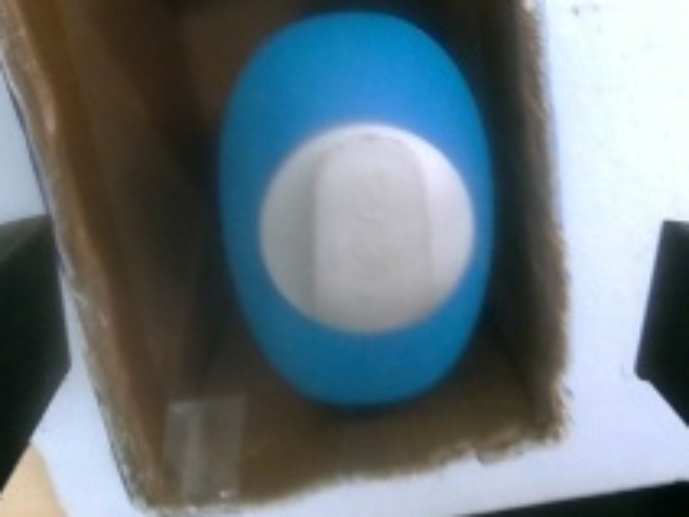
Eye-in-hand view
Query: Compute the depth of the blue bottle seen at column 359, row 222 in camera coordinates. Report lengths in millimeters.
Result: 102 millimeters
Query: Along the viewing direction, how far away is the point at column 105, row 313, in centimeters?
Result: 14.6 centimeters
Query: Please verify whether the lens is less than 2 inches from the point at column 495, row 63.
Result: No
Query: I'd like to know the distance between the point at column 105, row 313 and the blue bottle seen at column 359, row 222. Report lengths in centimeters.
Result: 7.0 centimeters
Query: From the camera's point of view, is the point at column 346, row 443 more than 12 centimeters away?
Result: Yes
